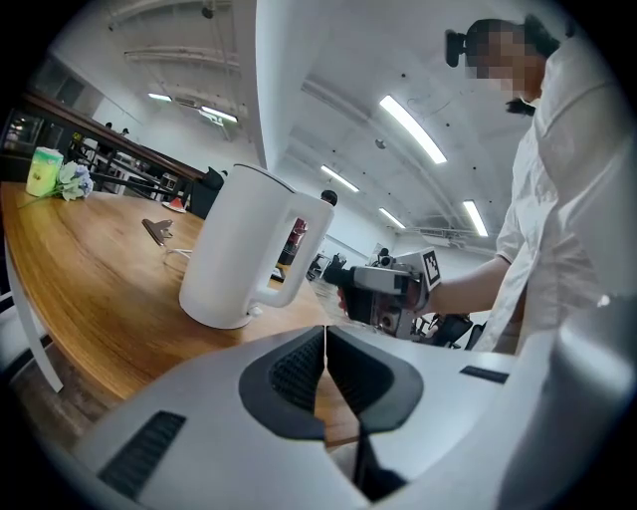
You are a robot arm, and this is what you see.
How far apart, point to point, are point (x=268, y=321) and the kettle seen at (x=249, y=249)? Give it in meters. No need to be exact. Answer in JSON.
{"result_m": 0.2}
Report the depth value at point (x=349, y=311). Give it in meters. No need to be exact. Answer in JSON.
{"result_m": 0.2}
